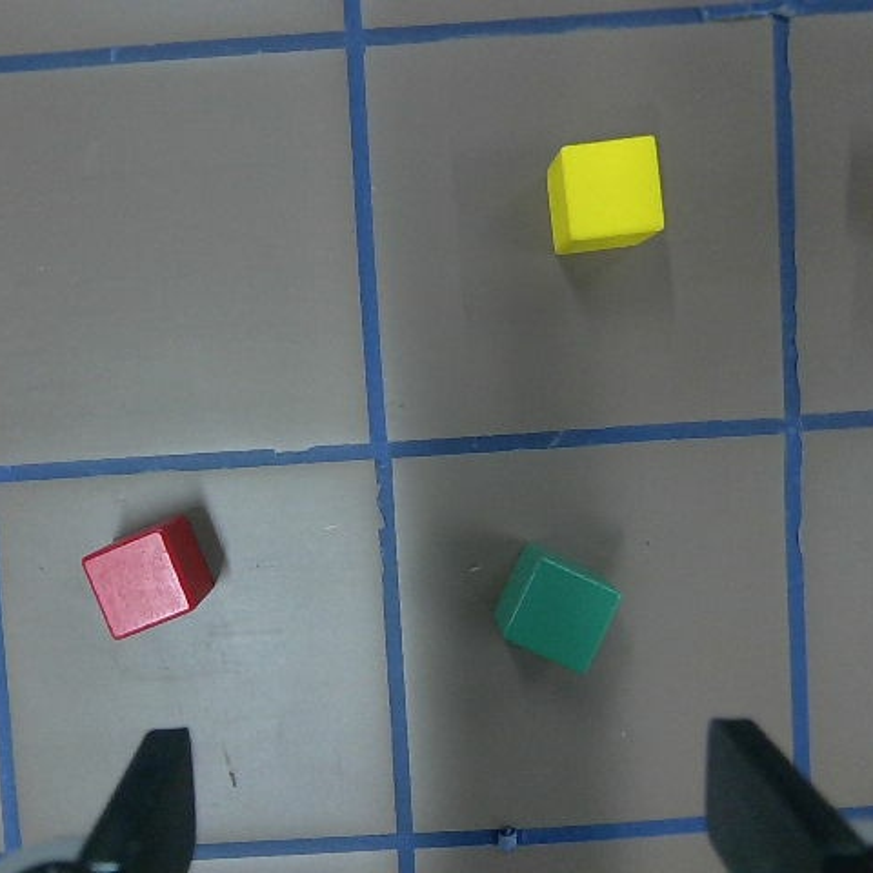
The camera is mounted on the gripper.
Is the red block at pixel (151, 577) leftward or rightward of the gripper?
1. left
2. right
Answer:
1
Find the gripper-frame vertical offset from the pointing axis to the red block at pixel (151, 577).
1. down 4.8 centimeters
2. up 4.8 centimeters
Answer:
1
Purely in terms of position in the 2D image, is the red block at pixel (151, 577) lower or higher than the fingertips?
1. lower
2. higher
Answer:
2
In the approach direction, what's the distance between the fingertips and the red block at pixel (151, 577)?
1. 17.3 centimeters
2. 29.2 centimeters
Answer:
2
